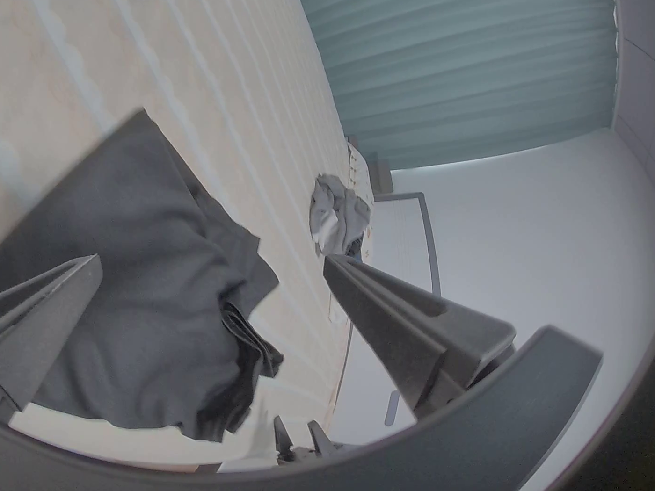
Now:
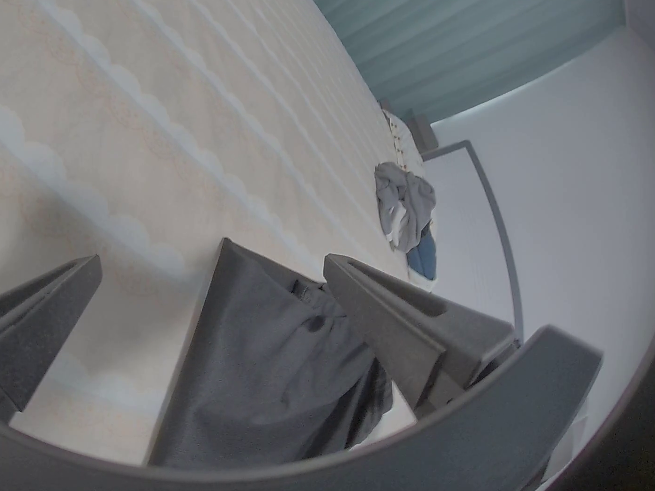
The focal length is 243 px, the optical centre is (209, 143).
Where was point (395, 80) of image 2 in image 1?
[367, 119]
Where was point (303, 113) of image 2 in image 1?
[252, 82]
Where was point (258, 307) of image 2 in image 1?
[148, 170]
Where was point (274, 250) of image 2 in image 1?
[182, 152]
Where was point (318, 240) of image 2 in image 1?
[232, 179]
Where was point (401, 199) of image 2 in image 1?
[336, 209]
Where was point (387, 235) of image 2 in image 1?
[313, 235]
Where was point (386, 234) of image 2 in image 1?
[312, 234]
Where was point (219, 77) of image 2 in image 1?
[181, 14]
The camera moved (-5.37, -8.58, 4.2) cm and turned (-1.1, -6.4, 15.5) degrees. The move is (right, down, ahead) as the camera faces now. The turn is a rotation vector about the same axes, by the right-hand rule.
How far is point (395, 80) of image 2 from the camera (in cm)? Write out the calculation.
Match in image 1: (367, 119)
Lens distortion: too large to triangulate
Estimated depth ≈ 133.4 cm
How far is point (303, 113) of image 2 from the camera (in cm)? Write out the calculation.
Match in image 1: (252, 82)
Lens distortion: small
With the camera's turn undone = (252, 82) rotated by (1.1, 6.4, -15.5) degrees = (261, 62)
Disparity in y = 62 - 113 = -51 px
Pixels from centre = 62 - 143 = -81 px
Depth = (focal length · move down - pixels from centre · move ahead) / disparity = (243 · (-8.58) - (-81) · 4.2) / (-51) = (-2084.94 - (-340.2)) / (-51) = -1744.74 / (-51) = 34.2 cm
